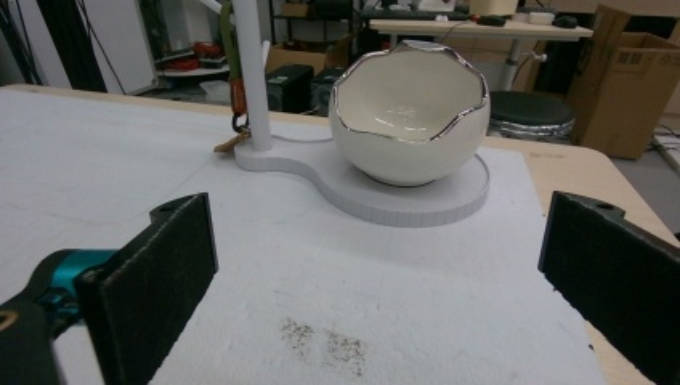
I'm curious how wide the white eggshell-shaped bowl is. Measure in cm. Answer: 12.6
